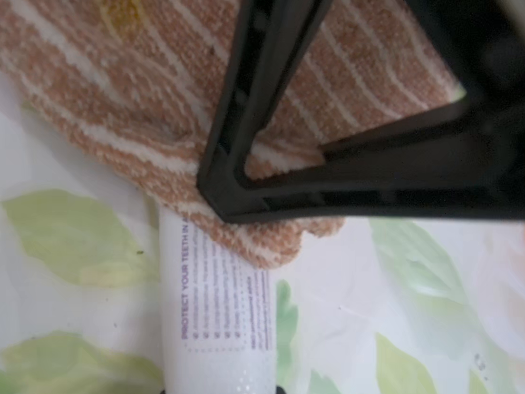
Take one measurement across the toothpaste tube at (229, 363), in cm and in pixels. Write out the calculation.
Physical size ≈ 3.0 cm
Edge pixels: (164, 365), (276, 362)
Apparent size = √((276 − 164)² + (365 − 362)²) = 112 px
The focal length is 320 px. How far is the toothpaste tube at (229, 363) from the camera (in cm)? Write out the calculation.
Distance = focal length × physical size / apparent size = 320 × 3.0 / 112 = 8.6 cm
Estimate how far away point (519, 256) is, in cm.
14.1
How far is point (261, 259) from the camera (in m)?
0.091
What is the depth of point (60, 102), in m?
0.088
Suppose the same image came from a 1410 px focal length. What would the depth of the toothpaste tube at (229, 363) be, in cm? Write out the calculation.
Distance = focal length × physical size / apparent size = 1410 × 3.0 / 112 = 37.8 cm
